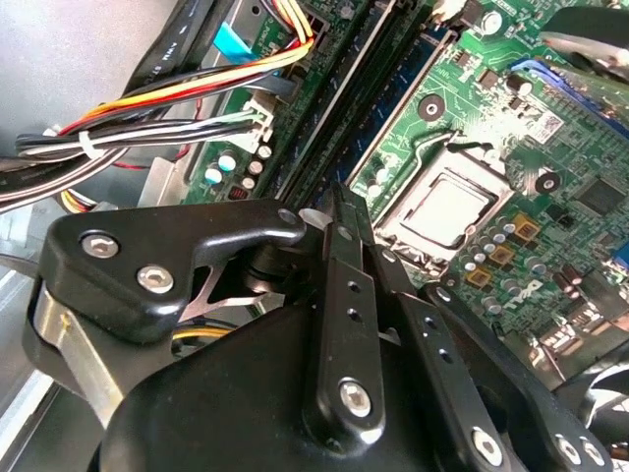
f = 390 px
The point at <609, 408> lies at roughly 0.184 meters from the camera.
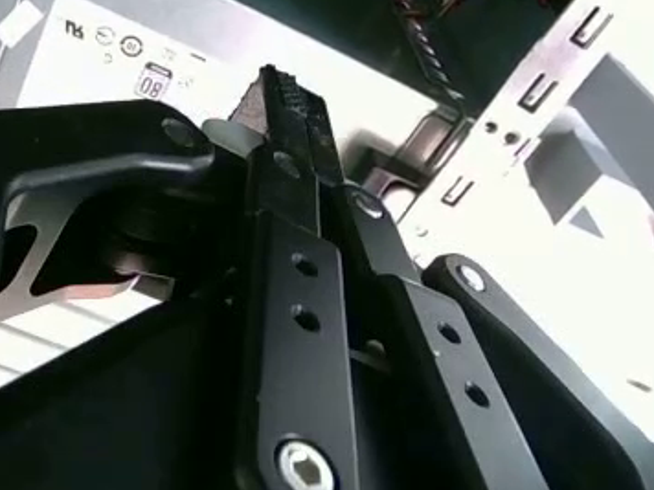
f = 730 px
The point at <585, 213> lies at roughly 0.425 meters from the camera.
